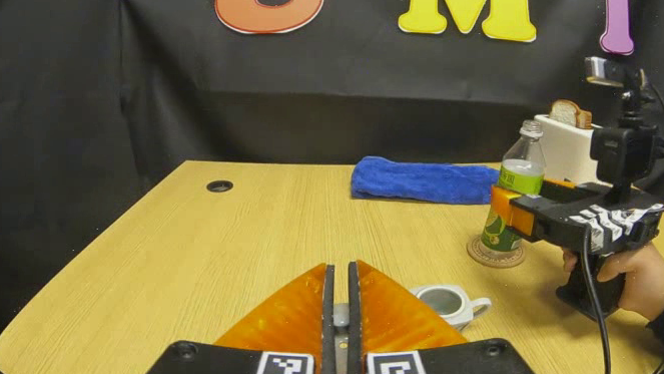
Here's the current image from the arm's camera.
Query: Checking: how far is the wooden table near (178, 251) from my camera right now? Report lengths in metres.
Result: 0.397 metres
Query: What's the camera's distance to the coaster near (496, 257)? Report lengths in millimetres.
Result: 382 millimetres
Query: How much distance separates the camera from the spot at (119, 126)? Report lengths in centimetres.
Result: 68.3 centimetres
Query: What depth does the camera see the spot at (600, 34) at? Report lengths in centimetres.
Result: 50.5 centimetres
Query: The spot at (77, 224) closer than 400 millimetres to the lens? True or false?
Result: false
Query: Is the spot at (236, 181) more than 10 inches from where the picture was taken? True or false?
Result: true
